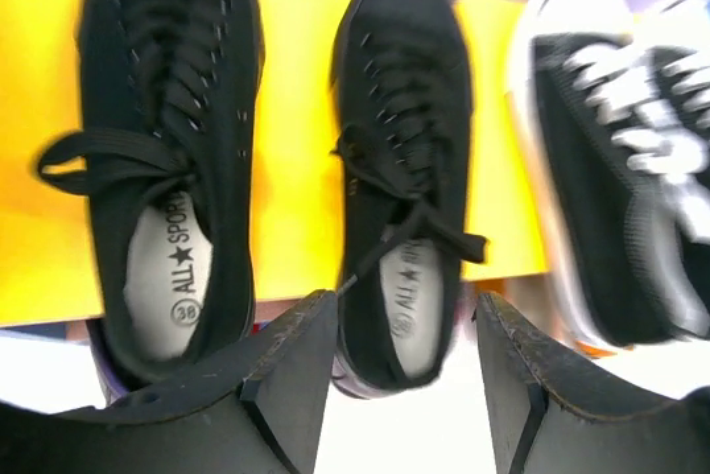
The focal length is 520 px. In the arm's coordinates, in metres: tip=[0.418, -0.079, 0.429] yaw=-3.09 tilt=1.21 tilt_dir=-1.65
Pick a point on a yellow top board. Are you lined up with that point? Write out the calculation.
Yellow top board: at (48, 271)
Going straight down, the gripper lands at: (343, 337)
Offset right in the picture: about -0.137 m
Offset up in the picture: about 0.030 m
Picture right, in the arm's axes = (cos(yaw), sin(yaw)) = (cos(-3.09), sin(-3.09)) = (-0.999, -0.052)
Picture up, in the arm's axes = (-sin(yaw), cos(yaw)) = (0.052, -0.999)
Move = offset right * picture right + offset up * picture up = -0.137 * (-0.999, -0.052) + 0.030 * (0.052, -0.999) = (0.138, -0.023) m
New position = tip + move = (0.418, -0.079) + (0.138, -0.023) = (0.556, -0.102) m
Length of the move = sqrt(0.138^2 + (-0.023)^2) = 0.140 m
Lined up (within 0.02 m)? 0.140 >= 0.02, so no
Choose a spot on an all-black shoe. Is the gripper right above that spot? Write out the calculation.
All-black shoe: at (400, 70)
Going straight down, the gripper lands at: (343, 337)
Offset right in the picture: about 0.021 m
Offset up in the picture: about 0.140 m
Picture right, in the arm's axes = (cos(yaw), sin(yaw)) = (cos(-3.09), sin(-3.09)) = (-0.999, -0.052)
Picture up, in the arm's axes = (-sin(yaw), cos(yaw)) = (0.052, -0.999)
Move = offset right * picture right + offset up * picture up = 0.021 * (-0.999, -0.052) + 0.140 * (0.052, -0.999) = (-0.014, -0.141) m
New position = tip + move = (0.418, -0.079) + (-0.014, -0.141) = (0.404, -0.220) m
Length of the move = sqrt((-0.014)^2 + (-0.141)^2) = 0.142 m
Lined up (within 0.02 m)? 0.142 >= 0.02, so no
